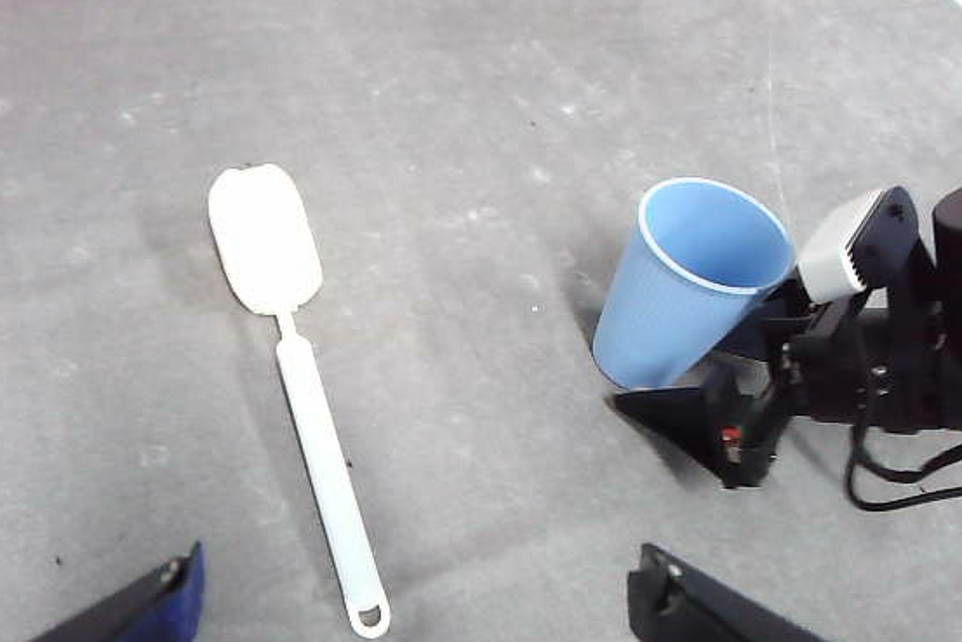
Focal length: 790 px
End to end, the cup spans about 122 mm.
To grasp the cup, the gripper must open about 72 mm.
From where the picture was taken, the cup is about 394 mm away.
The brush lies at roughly 418 mm from the camera.
